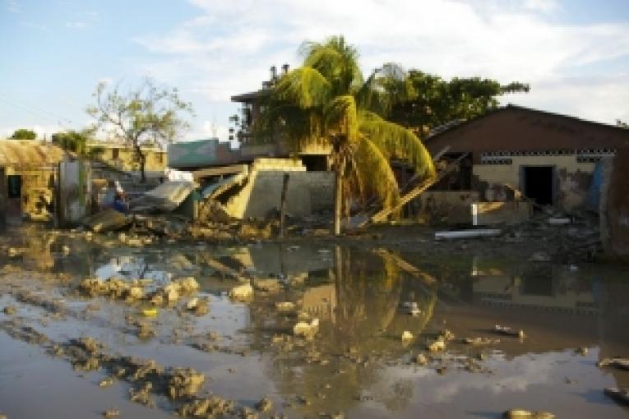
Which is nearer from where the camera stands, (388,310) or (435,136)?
(388,310)

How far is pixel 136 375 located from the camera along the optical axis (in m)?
5.19

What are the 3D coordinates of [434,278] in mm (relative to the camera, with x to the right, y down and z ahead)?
(2123, 1214, 10336)

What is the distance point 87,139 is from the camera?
34.7m

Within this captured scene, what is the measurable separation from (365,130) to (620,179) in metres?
6.61

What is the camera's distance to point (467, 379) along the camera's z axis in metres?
5.07

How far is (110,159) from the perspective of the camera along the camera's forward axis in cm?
3659

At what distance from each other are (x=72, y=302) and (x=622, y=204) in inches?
361

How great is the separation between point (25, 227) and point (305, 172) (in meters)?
10.2

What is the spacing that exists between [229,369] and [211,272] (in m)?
5.73

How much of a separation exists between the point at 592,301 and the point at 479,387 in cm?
434

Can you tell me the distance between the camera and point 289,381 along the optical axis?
16.6 ft

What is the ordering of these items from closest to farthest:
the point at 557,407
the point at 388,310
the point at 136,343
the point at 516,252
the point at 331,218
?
the point at 557,407 < the point at 136,343 < the point at 388,310 < the point at 516,252 < the point at 331,218

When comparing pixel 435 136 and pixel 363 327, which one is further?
pixel 435 136

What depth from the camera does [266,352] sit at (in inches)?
233

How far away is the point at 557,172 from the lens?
62.3ft

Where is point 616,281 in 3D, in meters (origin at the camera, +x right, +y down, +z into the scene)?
(4.99, 1.19, 9.66)

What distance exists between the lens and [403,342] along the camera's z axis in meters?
6.23

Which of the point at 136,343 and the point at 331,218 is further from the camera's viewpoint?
the point at 331,218

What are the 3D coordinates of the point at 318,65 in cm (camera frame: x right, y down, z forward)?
(11, -380, 1541)

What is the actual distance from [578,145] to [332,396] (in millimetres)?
16447

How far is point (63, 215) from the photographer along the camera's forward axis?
19.2 meters

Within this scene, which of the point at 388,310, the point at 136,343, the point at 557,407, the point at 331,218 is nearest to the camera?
the point at 557,407
